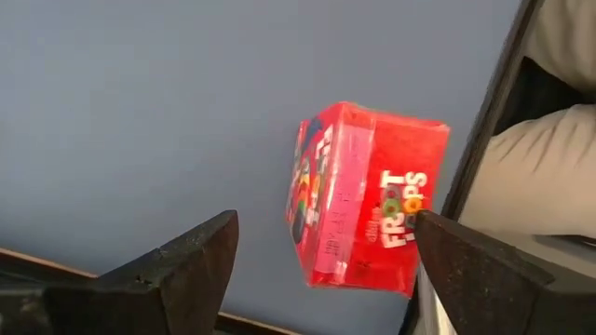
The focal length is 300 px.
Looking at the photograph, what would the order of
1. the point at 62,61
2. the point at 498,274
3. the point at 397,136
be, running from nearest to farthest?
the point at 498,274, the point at 397,136, the point at 62,61

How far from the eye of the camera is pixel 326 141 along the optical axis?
121 millimetres

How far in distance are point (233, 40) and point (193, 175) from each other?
0.108 meters

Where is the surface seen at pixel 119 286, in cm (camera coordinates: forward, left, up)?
(5.6, 3.4, -2.2)

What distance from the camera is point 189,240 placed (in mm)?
79

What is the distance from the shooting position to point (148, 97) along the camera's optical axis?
224 mm

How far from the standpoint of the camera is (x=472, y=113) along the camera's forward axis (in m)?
0.267

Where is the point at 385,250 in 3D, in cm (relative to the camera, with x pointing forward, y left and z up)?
(11.3, -3.2, -3.0)

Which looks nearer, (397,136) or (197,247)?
(197,247)

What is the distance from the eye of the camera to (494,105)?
0.258 meters

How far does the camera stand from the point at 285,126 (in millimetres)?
242

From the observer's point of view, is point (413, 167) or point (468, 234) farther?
point (413, 167)

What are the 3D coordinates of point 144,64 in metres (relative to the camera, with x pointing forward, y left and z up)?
(0.222, 0.115, 0.078)

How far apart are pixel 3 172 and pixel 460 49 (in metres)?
0.370

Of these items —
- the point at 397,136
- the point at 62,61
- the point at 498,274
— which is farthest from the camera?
the point at 62,61

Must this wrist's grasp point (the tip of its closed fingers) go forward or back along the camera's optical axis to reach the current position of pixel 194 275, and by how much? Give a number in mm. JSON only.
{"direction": "back", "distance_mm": 37}

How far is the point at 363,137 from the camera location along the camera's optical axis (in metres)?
0.108

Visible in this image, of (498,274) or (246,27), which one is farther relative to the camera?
(246,27)

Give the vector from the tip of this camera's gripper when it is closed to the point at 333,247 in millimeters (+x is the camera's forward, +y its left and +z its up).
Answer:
(0, -2, -9)

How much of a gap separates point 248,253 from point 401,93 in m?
0.185

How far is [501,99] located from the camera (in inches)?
10.07

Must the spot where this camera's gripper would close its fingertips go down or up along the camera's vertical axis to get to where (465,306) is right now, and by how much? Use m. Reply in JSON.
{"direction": "down", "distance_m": 0.017}

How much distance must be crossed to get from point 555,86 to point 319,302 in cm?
37.4

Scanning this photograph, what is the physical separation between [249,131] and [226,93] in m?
0.034

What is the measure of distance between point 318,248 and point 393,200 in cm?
3.3

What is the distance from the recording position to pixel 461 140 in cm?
26.7

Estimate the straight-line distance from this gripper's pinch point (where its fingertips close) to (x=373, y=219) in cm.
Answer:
1.7
